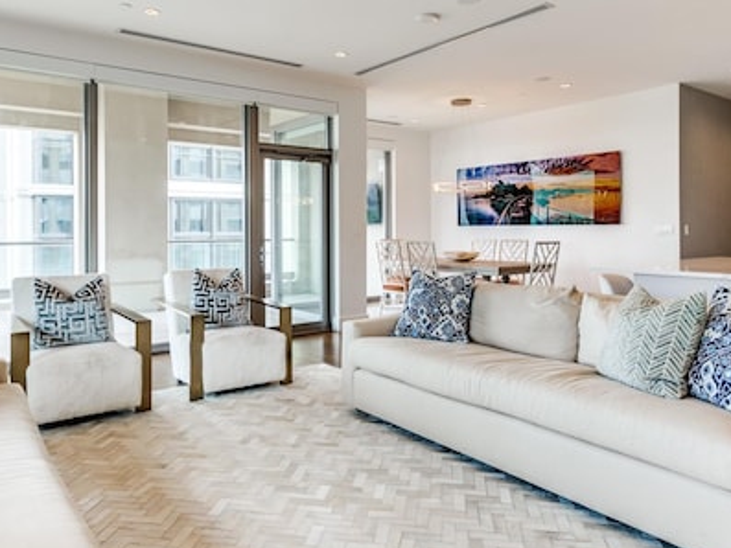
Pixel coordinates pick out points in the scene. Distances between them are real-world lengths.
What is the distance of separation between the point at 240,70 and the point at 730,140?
6.10 meters

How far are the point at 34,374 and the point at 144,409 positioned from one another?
69 centimetres

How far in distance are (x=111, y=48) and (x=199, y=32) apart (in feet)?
2.91

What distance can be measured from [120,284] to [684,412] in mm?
4707

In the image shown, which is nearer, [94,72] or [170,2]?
[170,2]

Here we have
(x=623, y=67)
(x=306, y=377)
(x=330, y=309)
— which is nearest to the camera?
(x=306, y=377)

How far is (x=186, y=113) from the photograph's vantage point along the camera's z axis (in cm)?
555

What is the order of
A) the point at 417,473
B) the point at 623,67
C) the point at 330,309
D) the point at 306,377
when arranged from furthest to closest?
the point at 330,309
the point at 623,67
the point at 306,377
the point at 417,473

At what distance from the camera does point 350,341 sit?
3660 millimetres

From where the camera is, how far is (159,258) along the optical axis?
217 inches

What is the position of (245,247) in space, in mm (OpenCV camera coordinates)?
(-1243, -293, 5948)

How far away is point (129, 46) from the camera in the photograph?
4997 mm

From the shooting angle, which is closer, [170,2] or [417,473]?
[417,473]

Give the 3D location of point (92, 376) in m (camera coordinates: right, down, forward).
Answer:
(-1.67, 0.62, 3.61)

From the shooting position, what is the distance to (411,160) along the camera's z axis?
9332 mm

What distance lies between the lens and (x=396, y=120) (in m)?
8.63

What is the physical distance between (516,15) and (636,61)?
1.93 metres

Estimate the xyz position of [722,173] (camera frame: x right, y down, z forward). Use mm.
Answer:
(4476, -1264, 6884)

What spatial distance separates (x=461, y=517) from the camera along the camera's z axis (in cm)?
242

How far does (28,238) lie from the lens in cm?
490

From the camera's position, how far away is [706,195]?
6.60m

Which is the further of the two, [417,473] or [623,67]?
[623,67]

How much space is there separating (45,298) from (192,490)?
1.86 metres
